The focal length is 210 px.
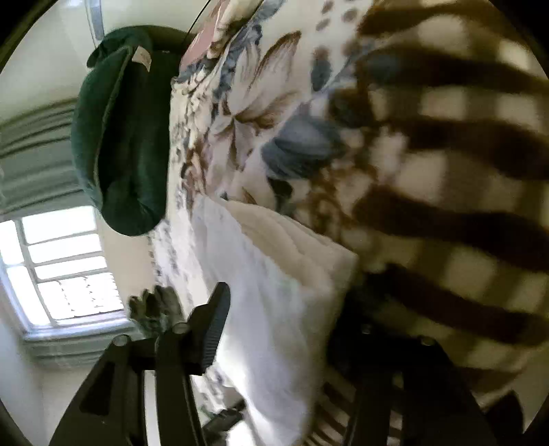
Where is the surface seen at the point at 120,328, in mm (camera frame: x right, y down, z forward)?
(-1648, 1041, 1640)

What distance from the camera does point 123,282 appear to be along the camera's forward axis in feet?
5.433

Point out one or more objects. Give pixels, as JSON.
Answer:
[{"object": "small plant", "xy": [154, 309]}, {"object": "blanket", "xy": [446, 172]}, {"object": "dark green cushion", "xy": [120, 137]}, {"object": "pants", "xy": [275, 281]}, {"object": "window", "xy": [58, 268]}]

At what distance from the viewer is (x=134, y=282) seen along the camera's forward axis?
1.727 metres

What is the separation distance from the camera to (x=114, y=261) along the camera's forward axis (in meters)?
1.537

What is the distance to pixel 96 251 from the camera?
1.402 m

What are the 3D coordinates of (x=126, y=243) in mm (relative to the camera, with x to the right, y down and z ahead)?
(-1335, 104, 1559)

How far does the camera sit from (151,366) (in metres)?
0.064

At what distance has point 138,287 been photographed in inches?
69.58

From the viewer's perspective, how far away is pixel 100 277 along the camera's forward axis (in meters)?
1.651

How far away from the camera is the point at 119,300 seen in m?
1.680
